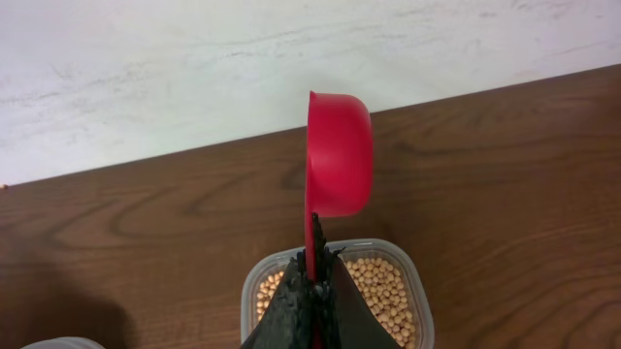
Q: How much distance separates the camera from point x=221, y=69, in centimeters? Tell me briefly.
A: The distance from the camera to point x=221, y=69 is 38.3 cm.
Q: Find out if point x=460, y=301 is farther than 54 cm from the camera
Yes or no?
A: no
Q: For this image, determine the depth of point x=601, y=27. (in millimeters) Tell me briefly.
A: The depth of point x=601, y=27 is 429 mm.
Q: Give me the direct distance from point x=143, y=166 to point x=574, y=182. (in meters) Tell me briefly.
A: The straight-line distance between point x=143, y=166 and point x=574, y=182 is 0.589 m.
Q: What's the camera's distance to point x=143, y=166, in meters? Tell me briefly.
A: Along the camera's viewing axis, point x=143, y=166 is 0.475 m out.
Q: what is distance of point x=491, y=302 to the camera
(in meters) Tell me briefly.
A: Point x=491, y=302 has a depth from the camera of 0.323 m.
